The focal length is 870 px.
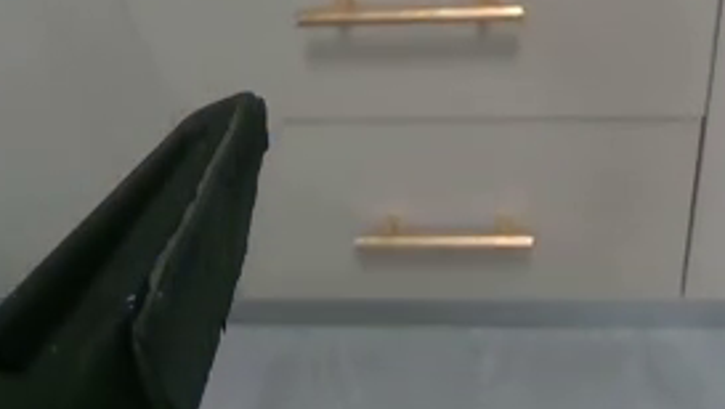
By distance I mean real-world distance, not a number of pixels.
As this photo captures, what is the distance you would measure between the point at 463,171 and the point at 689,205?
0.608 feet

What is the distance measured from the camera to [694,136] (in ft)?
2.021

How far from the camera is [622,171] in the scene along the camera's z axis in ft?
2.141

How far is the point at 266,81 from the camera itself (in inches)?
25.25

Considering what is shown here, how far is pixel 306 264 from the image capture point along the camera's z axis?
0.800m

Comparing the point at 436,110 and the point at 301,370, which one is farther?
the point at 301,370

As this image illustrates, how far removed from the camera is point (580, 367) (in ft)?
2.720

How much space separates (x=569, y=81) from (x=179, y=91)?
28.4 cm

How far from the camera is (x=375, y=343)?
35.75 inches

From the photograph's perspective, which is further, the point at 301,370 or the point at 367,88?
the point at 301,370

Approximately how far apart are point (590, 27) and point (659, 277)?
11.12 inches

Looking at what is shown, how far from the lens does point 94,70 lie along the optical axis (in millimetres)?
665

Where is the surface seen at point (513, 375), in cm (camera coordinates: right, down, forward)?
(14.8, 16.6, 84.0)

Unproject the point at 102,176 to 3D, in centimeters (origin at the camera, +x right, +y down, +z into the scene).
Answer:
(-20.5, -2.4, 75.6)

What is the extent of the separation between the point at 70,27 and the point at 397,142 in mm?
239

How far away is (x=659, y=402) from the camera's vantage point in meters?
0.788

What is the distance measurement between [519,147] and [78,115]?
33.4 cm

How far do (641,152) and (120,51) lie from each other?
0.384 m

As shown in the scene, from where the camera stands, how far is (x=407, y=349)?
35.09 inches

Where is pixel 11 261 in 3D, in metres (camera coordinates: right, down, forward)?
(-0.312, 0.050, 0.874)
